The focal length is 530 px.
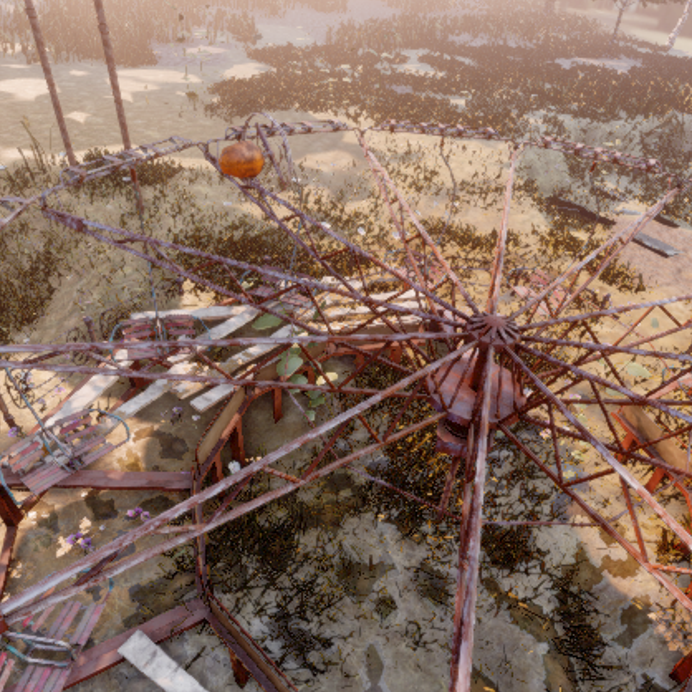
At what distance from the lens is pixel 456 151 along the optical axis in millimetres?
19701

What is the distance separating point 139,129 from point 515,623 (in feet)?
61.9

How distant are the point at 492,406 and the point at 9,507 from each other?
6625 mm

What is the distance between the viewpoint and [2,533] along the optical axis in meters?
7.50

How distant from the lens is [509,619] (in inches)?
248

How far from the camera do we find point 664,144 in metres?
24.6

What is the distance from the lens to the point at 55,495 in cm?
815

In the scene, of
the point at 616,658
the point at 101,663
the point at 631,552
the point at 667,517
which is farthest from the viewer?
the point at 616,658

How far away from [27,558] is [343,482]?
4.46 m

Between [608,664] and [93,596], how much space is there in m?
6.57

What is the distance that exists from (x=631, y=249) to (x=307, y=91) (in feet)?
48.2

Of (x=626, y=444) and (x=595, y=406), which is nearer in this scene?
(x=626, y=444)

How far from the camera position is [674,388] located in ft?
29.9

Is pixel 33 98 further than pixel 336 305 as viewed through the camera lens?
Yes

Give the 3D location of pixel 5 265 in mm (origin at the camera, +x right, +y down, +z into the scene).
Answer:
(-7603, -1717, 12555)

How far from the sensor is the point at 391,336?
5114 millimetres

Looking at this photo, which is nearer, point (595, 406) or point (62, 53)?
point (595, 406)

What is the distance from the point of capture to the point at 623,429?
361 inches

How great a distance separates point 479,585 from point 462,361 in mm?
3026

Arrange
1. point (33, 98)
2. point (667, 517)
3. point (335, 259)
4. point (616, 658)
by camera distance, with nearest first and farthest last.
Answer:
1. point (667, 517)
2. point (616, 658)
3. point (335, 259)
4. point (33, 98)

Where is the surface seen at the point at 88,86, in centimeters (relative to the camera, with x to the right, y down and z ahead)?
(-1014, -1012, 2275)

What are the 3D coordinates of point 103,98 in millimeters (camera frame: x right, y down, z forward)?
(-9063, -9177, 21535)

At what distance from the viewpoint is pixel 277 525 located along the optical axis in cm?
720
